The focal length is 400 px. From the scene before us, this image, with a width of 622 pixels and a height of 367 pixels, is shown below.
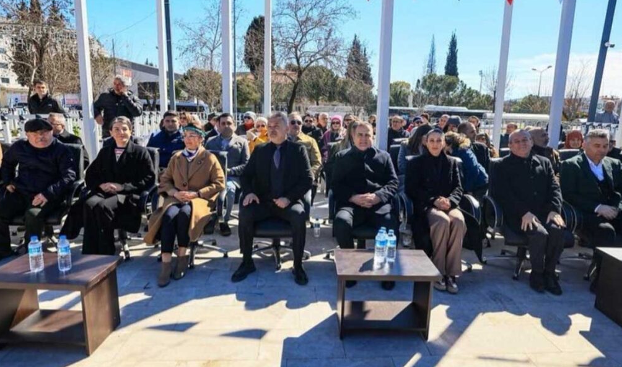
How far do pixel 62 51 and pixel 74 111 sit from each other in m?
8.63

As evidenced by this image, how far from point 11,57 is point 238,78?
458 inches

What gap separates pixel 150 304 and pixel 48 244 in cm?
191

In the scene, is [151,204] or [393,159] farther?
[393,159]

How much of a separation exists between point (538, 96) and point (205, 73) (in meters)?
25.1

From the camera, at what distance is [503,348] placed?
247 centimetres

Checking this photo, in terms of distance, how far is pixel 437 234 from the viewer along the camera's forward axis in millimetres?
3312

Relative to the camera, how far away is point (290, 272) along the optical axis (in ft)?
11.8

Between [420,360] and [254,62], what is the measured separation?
53.9 ft

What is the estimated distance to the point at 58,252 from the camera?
96.0 inches

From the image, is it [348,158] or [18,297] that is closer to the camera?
[18,297]

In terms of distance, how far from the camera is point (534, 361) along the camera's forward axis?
2.34m

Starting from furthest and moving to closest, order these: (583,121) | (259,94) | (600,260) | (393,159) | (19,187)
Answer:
(259,94) → (583,121) → (393,159) → (19,187) → (600,260)

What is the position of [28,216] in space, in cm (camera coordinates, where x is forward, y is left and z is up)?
(355, 247, -29)

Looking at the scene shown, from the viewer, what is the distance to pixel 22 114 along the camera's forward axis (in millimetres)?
7237

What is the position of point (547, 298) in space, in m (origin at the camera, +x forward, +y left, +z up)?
(3.18, -1.89, -0.92)

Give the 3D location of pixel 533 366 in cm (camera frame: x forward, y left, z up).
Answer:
(229, -128, -105)

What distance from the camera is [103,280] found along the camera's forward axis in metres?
2.47

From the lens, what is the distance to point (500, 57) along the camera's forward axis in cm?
578

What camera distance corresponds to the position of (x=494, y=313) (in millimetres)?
2915

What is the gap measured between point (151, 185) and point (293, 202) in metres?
1.43

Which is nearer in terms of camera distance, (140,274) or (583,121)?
(140,274)

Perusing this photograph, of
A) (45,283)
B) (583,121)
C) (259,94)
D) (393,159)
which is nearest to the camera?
(45,283)
